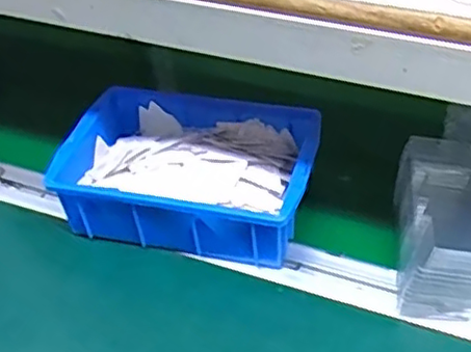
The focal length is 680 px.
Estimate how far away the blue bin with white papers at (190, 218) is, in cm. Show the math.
Endpoints: (54, 152), (304, 194)
Actual size ≈ 21.7 cm
Size in pixels = √((304 − 54)² + (194 − 152)²) = 254 px
Distance = focal length × actual size / size in pixels = 680 × 21.7 / 254 = 58.1 cm
